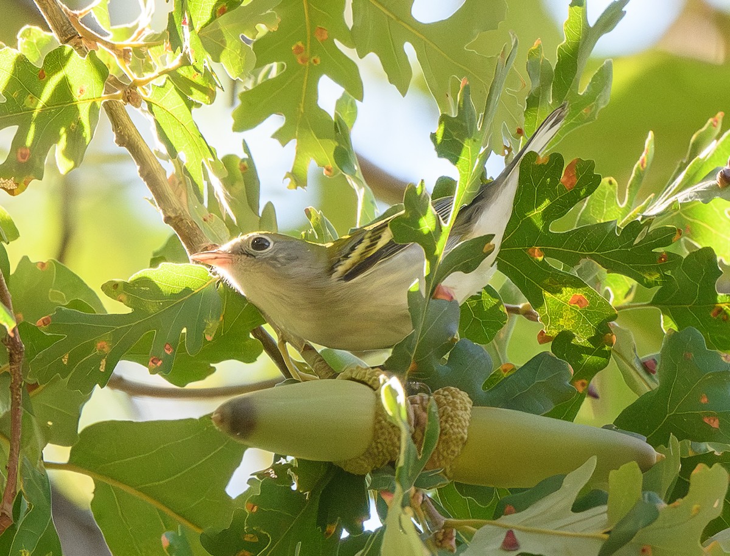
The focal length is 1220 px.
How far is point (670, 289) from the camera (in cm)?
24.0
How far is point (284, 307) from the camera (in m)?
0.268
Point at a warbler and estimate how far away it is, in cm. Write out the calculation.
Position in the image: (362, 267)
Edge pixels: (258, 306), (564, 116)
Span in the image = √((564 − 258)² + (306 − 116)²) = 360 px
Physical span ≈ 7.8 cm
Distance = focal length × physical span ÷ span in the image = 1220 × 7.8 ÷ 360 = 26.4 cm
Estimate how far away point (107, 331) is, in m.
0.230
